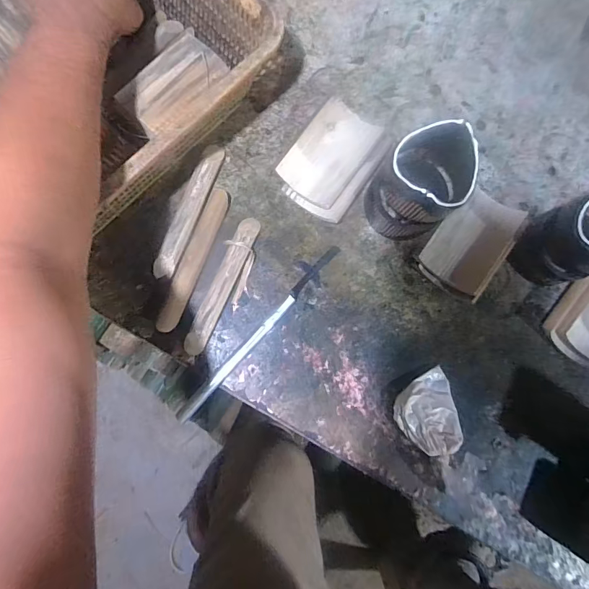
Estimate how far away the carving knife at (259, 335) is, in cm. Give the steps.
Opposite edges: (337, 246), (180, 420)
Physical size across the view ≈ 24.8 cm
Apparent size = sqrt((337 - 180)^2 + (420 - 246)^2) = 234 px
Focal length ≈ 410 px
Distance from the camera = focal length * physical size / apparent size = 410 * 24.8 / 234 = 43.5 cm
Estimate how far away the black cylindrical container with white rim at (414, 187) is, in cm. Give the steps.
Opposite edges: (369, 223), (475, 137)
Physical size across the view ≈ 13.9 cm
Apparent size = sqrt((475 - 369)^2 + (223 - 137)^2) = 136 px
Distance from the camera = focal length * physical size / apparent size = 410 * 13.9 / 136 = 41.9 cm
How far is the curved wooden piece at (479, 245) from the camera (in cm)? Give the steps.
Opposite edges: (496, 201), (440, 285)
Physical size across the view ≈ 11.4 cm
Apparent size = sqrt((496 - 440)^2 + (285 - 201)^2) = 101 px
Distance from the camera = focal length * physical size / apparent size = 410 * 11.4 / 101 = 46.3 cm
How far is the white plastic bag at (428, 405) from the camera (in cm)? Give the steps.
Opposite edges: (424, 373), (448, 456)
Physical size across the view ≈ 9.3 cm
Apparent size = sqrt((448 - 424)^2 + (456 - 373)^2) = 86 px
Distance from the camera = focal length * physical size / apparent size = 410 * 9.3 / 86 = 44.3 cm
